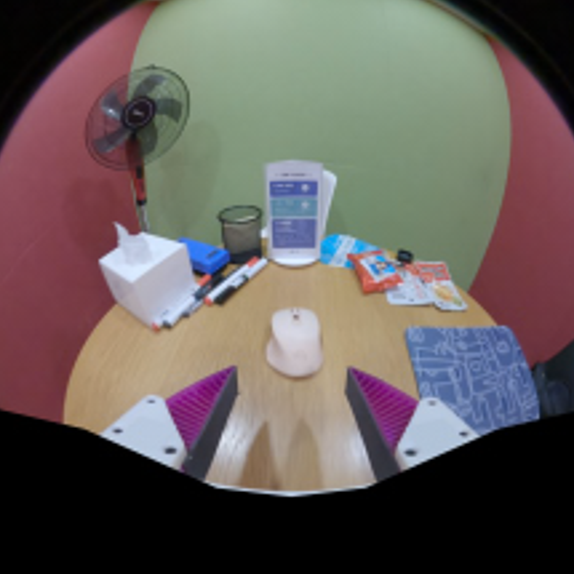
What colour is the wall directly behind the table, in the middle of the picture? Light green
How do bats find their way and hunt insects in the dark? Many bats use echolocation, making high-pitched sounds and listening for the echoes.
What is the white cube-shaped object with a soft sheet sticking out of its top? A tissue box
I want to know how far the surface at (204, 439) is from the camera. Close to 81 mm.
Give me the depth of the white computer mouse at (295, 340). It's 279 mm away.
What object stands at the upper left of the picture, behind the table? Fan
